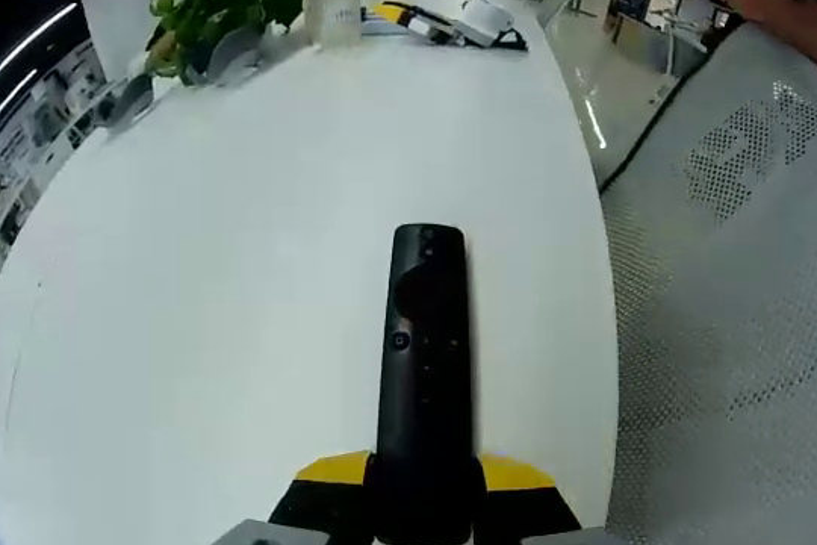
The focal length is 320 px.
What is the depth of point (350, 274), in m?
0.167
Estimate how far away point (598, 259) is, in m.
0.175
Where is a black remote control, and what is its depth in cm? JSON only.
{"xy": [425, 467], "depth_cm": 10.1}
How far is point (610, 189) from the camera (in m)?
0.210
